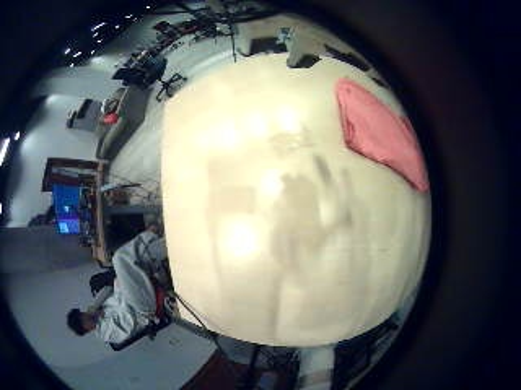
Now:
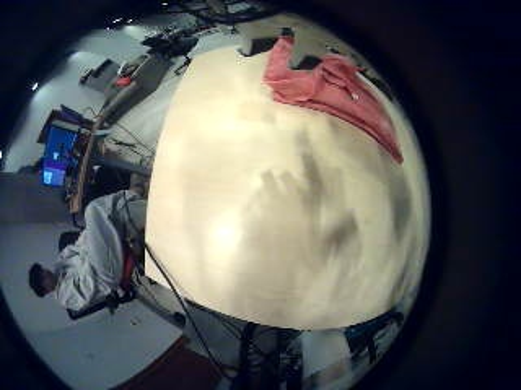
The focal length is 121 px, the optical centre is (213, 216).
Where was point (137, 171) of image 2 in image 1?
[149, 211]
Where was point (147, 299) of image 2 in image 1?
[181, 321]
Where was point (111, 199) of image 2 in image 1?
[133, 246]
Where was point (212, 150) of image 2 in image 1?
[208, 239]
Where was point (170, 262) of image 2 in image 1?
[197, 311]
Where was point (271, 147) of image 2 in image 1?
[252, 238]
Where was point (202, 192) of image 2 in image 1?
[208, 271]
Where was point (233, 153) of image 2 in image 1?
[224, 244]
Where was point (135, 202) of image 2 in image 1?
[155, 243]
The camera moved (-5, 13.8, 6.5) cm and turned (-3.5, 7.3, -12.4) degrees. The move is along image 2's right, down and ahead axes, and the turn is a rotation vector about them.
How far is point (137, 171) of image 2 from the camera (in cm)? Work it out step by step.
Match in image 1: (149, 211)
Lens distortion: too large to triangulate
Depth by eye ~ 88.7 cm
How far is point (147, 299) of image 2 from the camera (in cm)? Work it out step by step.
Match in image 1: (181, 321)
Lens distortion: too large to triangulate
Depth by eye ~ 141.6 cm
